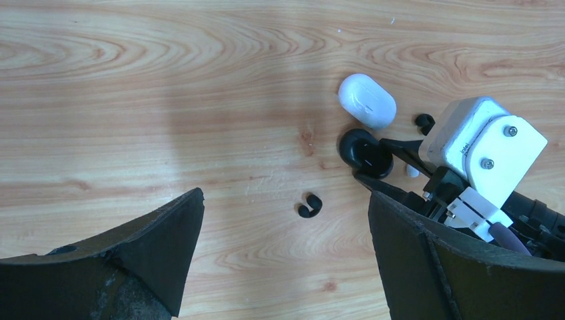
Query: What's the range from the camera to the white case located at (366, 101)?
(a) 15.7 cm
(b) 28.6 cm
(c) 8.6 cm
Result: (b)
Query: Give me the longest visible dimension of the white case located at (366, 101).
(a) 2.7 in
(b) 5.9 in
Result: (a)
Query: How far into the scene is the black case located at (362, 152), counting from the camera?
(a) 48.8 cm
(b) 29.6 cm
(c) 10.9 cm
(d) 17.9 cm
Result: (b)
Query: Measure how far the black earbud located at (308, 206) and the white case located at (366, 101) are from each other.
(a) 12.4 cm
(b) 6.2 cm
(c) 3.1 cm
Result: (a)
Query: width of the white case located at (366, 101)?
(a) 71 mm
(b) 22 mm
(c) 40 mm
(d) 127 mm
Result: (c)
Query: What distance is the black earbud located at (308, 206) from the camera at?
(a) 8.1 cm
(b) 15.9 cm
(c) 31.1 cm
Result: (c)
